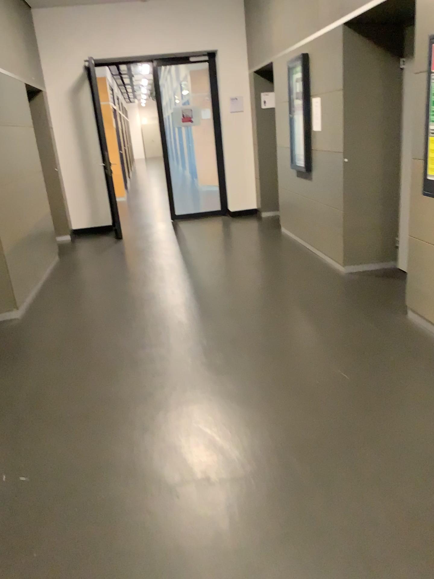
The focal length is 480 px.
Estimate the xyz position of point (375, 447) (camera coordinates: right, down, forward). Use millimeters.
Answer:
(708, 732, 2131)

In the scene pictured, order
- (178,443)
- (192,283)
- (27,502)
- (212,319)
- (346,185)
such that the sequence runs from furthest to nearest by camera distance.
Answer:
(192,283) > (346,185) > (212,319) > (178,443) > (27,502)

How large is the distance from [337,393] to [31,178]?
376 centimetres

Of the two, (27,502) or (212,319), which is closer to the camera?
(27,502)

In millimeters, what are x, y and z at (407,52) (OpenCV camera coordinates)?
(1331, -1611, 3344)

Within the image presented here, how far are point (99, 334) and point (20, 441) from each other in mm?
1315

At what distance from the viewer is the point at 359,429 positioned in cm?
226

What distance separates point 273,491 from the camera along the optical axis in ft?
6.38

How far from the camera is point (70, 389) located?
115 inches

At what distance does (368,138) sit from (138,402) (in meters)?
2.93

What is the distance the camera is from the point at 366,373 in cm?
277

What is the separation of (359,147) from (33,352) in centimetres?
312

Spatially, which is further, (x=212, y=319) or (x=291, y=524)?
(x=212, y=319)

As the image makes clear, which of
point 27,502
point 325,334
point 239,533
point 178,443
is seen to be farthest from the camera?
point 325,334

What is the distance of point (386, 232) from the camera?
14.5 feet

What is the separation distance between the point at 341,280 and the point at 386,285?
394 millimetres

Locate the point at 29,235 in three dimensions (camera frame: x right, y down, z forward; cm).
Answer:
(-180, -46, 462)

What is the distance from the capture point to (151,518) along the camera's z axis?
1872mm

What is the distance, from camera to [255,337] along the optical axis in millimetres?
3379

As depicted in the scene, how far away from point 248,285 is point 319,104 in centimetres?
185

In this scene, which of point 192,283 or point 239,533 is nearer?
point 239,533

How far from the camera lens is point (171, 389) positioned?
2799mm

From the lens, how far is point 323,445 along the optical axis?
2178 mm
